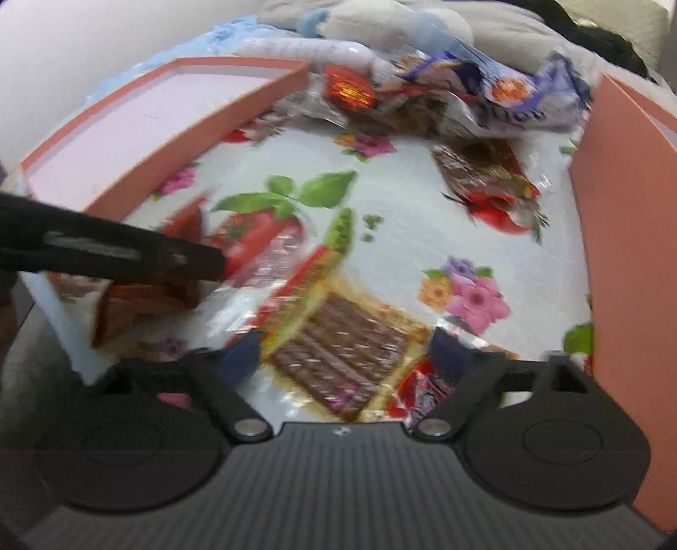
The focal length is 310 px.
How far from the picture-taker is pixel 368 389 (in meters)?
0.15

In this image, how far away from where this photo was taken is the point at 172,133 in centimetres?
31.2

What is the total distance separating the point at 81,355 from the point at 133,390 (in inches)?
5.79

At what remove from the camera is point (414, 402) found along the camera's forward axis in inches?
5.67

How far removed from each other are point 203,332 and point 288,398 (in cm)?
6.5

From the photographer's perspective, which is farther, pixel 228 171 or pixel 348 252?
pixel 228 171

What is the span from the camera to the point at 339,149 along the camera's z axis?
0.28 meters

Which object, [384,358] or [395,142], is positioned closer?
[384,358]

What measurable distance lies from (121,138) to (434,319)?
42.9 cm

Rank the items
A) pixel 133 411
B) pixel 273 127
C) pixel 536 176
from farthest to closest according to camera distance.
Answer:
pixel 273 127 → pixel 536 176 → pixel 133 411

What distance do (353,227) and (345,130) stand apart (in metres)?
0.14

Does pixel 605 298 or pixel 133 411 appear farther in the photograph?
pixel 605 298

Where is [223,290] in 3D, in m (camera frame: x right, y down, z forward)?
(-0.074, 0.018, 0.186)

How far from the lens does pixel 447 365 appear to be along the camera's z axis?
105mm

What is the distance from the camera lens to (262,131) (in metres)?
0.30

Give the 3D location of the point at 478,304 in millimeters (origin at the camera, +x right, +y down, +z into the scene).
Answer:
(84, 26, 179)

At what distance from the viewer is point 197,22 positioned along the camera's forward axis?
41.87 inches

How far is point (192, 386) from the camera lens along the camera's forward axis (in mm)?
75

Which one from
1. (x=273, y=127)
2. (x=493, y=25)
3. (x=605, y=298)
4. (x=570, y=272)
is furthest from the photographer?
(x=493, y=25)

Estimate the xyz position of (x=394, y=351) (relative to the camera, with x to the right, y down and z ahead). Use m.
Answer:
(0.028, 0.048, 0.162)

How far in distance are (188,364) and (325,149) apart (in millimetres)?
241

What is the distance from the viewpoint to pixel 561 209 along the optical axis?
233mm

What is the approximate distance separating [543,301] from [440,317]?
7.8 cm
